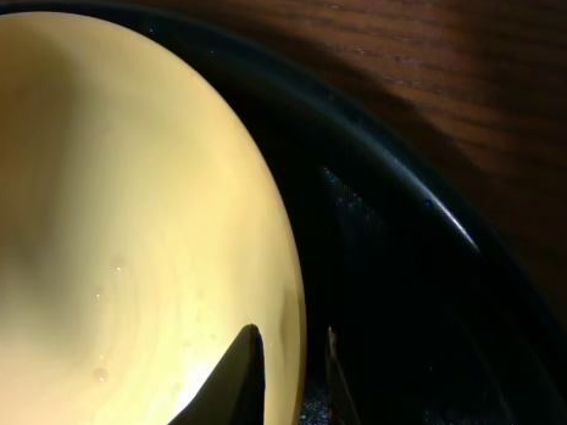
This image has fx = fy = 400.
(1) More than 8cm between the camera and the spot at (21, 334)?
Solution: Yes.
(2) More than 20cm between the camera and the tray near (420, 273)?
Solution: No.
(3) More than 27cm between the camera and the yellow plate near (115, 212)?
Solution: No.
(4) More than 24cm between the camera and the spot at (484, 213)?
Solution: No.
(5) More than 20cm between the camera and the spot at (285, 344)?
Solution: No.
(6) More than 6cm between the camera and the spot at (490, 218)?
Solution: Yes.
